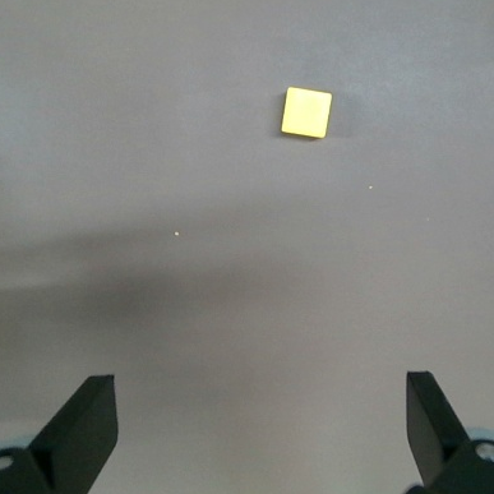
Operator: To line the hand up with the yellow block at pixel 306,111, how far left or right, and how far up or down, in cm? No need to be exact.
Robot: Right by 3 centimetres, then up by 11 centimetres
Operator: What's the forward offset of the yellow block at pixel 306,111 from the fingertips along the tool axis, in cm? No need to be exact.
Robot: 39 centimetres
